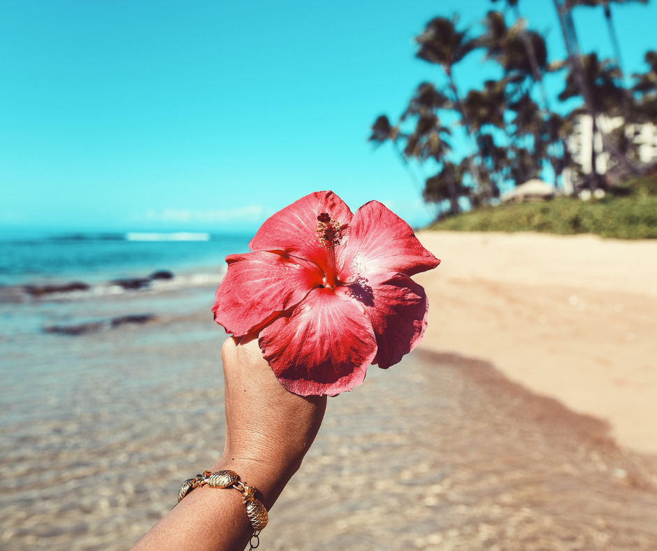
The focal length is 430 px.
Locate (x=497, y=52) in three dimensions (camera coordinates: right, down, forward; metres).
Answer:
(11.74, -15.47, 29.78)

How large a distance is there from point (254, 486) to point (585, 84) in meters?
22.9

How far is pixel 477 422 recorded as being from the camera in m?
4.62

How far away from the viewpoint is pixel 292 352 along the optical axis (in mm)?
690

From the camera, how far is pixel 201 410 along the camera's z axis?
4930mm

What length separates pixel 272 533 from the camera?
295 cm

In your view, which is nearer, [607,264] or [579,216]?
[607,264]

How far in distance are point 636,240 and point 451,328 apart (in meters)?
7.78

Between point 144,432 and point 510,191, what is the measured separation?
2775 cm

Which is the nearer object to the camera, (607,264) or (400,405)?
(400,405)

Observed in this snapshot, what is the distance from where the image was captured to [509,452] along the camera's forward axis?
156 inches

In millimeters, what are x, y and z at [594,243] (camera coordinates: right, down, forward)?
(7859, -940, 12703)

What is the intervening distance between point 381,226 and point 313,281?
16cm

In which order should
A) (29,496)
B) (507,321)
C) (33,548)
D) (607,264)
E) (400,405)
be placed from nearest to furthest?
(33,548)
(29,496)
(400,405)
(507,321)
(607,264)

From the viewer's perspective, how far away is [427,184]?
4969cm

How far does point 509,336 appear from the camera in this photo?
7254 mm

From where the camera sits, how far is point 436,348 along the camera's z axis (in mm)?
7395

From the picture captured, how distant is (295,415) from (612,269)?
10.5 metres

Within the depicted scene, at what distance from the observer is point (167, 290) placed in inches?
671

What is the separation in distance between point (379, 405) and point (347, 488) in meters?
1.66

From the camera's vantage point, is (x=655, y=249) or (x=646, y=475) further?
(x=655, y=249)

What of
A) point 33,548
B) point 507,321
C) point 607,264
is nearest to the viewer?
point 33,548

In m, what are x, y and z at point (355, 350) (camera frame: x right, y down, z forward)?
(0.04, 0.12, 0.69)
